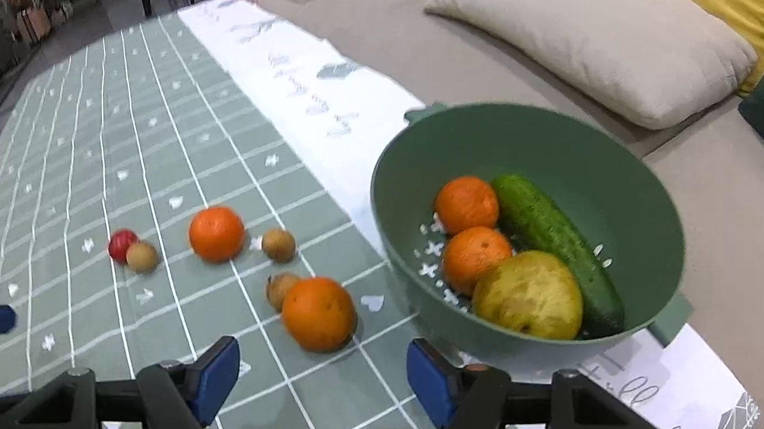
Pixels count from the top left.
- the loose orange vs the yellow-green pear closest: the yellow-green pear
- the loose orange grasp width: 44 millimetres
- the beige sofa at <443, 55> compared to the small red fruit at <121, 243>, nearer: the small red fruit
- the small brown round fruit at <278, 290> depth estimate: 263 millimetres
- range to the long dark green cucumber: 234 millimetres
